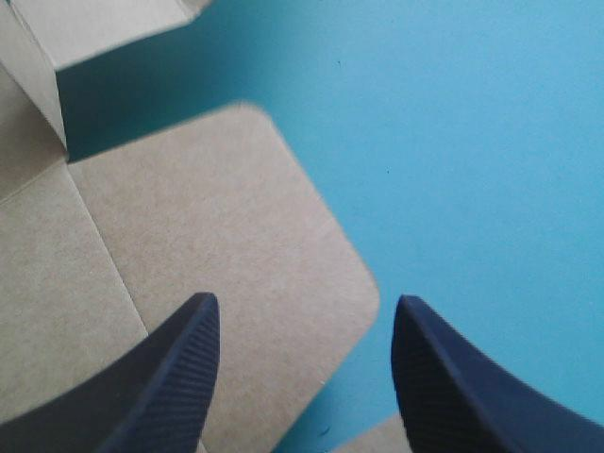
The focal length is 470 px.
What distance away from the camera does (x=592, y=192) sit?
378 mm

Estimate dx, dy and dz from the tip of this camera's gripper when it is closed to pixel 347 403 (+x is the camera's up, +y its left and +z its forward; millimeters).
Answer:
(-88, -27, 162)

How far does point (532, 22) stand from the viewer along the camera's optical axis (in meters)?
0.499

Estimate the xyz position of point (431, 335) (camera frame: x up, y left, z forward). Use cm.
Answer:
(-2.7, -2.7, 9.6)

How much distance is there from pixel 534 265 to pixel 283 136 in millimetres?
222

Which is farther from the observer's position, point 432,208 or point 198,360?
point 432,208

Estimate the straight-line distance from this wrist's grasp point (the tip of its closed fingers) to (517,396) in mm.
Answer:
57

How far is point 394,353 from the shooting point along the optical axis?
0.394 ft

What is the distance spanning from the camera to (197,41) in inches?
18.89

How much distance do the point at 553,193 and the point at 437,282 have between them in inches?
5.16

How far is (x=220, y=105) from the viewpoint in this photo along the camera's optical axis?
1.402 ft

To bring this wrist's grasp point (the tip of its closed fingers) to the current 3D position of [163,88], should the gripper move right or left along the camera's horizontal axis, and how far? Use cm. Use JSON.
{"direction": "left", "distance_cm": 13.0}

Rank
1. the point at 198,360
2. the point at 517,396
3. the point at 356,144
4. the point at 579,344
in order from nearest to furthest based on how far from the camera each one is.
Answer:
the point at 517,396
the point at 198,360
the point at 579,344
the point at 356,144

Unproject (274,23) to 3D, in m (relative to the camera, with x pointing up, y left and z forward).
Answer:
(0.192, 0.028, 0.495)

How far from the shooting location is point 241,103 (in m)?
0.429

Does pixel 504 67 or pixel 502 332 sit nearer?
pixel 502 332

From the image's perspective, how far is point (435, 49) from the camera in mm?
473

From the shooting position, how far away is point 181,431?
0.298ft

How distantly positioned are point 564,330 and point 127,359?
31.5 cm

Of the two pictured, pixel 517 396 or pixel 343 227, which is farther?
pixel 343 227

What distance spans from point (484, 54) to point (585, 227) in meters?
0.203

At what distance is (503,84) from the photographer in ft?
1.462

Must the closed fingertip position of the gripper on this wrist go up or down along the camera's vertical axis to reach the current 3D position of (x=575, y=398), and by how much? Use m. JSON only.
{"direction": "down", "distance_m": 0.088}

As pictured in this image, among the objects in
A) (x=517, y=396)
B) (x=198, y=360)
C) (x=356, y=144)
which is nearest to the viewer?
(x=517, y=396)

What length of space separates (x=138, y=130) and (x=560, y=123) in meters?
0.373

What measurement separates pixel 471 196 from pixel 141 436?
0.348 meters

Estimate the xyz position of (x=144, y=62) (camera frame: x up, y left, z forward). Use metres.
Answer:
(0.139, 0.152, 0.458)
